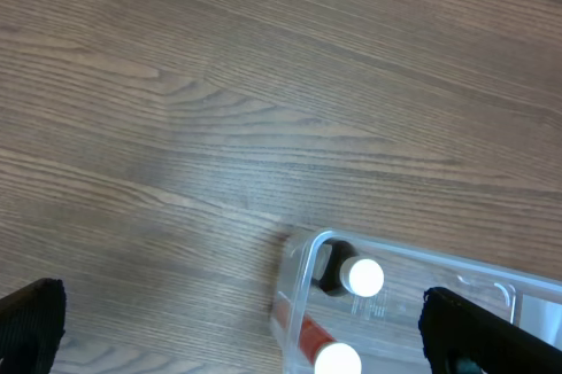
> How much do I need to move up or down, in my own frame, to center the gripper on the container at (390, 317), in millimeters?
Down by 263mm.
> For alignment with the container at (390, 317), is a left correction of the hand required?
No.
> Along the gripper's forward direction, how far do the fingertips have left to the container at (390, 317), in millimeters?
~231mm.
